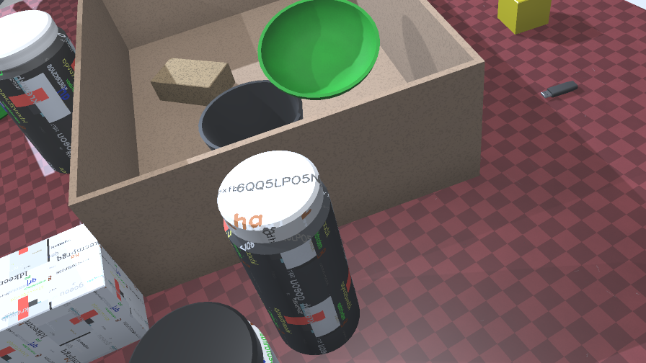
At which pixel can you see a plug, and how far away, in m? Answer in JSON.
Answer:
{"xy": [559, 89], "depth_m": 0.508}

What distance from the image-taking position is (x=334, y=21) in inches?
18.95

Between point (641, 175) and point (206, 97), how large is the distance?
421 millimetres

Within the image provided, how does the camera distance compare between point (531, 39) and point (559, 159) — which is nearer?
point (559, 159)

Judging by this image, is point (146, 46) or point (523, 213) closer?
point (523, 213)

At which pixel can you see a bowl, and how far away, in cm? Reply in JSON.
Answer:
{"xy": [319, 48], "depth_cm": 47.9}

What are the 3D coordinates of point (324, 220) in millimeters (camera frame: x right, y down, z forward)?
(1, 21, 293)

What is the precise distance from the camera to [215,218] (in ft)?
1.329

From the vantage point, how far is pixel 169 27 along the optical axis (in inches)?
27.81

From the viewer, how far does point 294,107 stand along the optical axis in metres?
0.471

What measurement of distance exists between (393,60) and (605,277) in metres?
0.309

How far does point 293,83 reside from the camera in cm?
46.5

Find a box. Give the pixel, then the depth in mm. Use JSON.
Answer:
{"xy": [192, 81], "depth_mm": 584}

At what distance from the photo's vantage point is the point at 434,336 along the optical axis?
1.233 feet

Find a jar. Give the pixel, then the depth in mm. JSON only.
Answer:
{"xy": [291, 249], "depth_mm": 284}

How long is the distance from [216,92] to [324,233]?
0.335 meters

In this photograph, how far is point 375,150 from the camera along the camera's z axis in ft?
1.330

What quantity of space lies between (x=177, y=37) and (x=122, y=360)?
44.4 centimetres

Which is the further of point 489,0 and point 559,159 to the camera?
point 489,0

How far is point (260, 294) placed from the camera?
1.098ft

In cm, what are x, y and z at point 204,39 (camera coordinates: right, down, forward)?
(-15.3, -18.2, 69.2)
